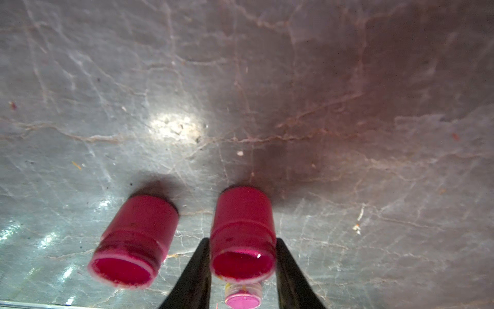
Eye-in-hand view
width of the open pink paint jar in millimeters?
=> Around 31 mm.
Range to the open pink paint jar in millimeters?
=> Around 83 mm.
